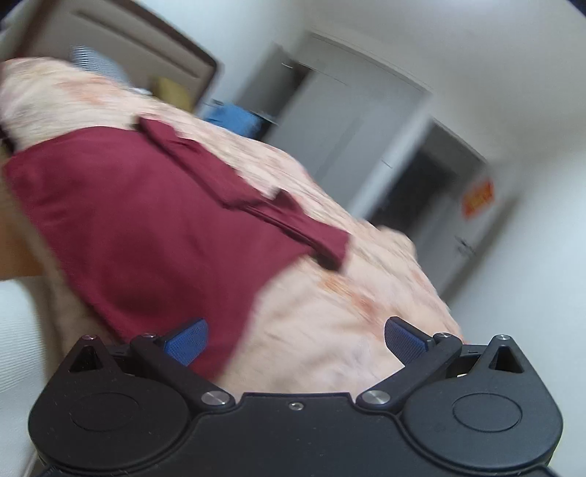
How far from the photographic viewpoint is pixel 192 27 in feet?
5.127

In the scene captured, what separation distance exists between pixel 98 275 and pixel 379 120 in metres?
3.131

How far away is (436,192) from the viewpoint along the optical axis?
398.8 centimetres

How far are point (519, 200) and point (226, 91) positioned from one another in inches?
128.10

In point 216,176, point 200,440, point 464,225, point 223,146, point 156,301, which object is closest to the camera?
point 200,440

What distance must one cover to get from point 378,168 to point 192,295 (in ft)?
9.651

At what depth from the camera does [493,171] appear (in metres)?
2.152

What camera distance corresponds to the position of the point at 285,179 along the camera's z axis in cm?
115.9

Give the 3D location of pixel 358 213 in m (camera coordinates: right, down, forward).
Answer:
(0.678, -0.433, 2.929)

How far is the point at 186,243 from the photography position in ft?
0.718

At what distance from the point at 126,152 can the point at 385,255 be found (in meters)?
0.695

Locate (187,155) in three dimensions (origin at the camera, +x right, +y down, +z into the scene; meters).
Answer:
(-0.190, -0.171, 0.433)

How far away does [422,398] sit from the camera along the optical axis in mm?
53

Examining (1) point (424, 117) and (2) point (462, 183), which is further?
(2) point (462, 183)

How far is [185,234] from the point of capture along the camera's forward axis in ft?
0.749

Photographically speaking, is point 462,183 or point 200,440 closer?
point 200,440

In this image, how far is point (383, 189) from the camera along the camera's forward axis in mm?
2829

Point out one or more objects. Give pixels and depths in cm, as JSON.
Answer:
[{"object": "quilt", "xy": [329, 312], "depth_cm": 28.6}, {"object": "red shirt", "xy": [146, 219], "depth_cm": 21.2}]
